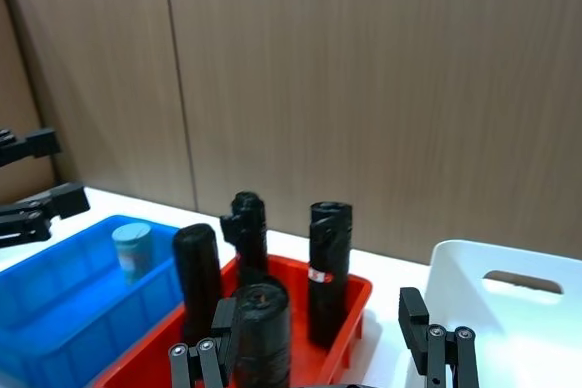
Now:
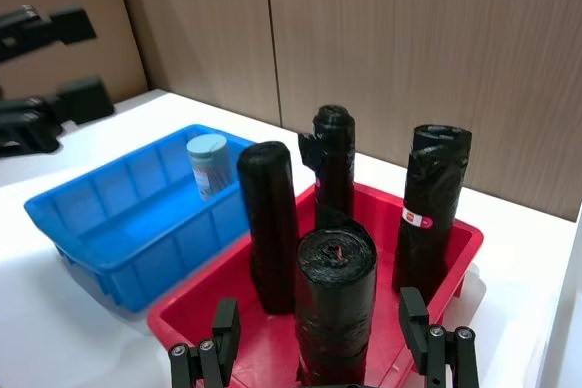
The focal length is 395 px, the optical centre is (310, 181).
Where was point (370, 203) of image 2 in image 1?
[282, 270]
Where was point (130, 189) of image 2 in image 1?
[51, 282]
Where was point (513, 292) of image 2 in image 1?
hidden
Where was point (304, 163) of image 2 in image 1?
[226, 240]
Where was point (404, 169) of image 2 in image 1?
[306, 239]
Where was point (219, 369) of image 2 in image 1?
on the gripper
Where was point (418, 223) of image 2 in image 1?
[321, 279]
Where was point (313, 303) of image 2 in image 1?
[245, 339]
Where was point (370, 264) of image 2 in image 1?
[285, 304]
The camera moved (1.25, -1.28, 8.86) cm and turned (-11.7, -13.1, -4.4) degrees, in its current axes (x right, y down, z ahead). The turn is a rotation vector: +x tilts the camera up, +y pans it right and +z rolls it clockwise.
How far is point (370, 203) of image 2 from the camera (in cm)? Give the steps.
Same point in image 1: (282, 270)
Lens distortion: small
Without the rotation = (282, 270) rotated by (11.7, 13.1, 4.4) degrees = (369, 189)
Shift in y = 189 - 203 = -14 px
Pixels from centre = 189 - 181 = 8 px
Depth = (focal length × move down - pixels from centre × move ahead) / shift = (395 × (-1.28) - 8 × 8.86) / (-14) = (-505.6 - 70.88) / (-14) = -576.48 / (-14) = 41.2 cm
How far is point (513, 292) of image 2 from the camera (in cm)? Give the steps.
Same point in image 1: hidden, so can't triangulate
Estimated depth ≈ 38.4 cm
